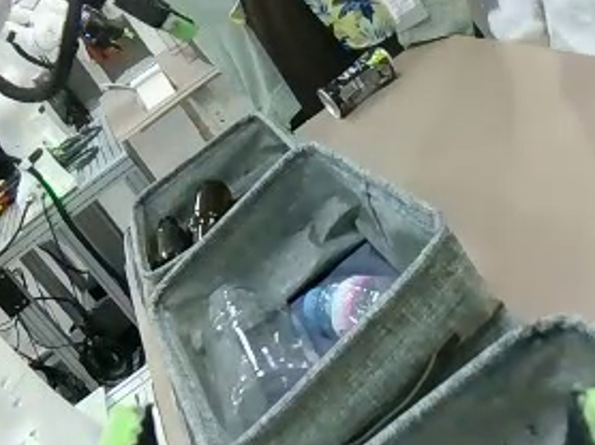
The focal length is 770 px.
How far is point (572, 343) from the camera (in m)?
0.396
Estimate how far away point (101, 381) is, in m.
2.418
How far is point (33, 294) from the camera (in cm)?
234.8
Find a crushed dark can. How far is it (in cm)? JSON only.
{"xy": [349, 90], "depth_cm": 108.8}
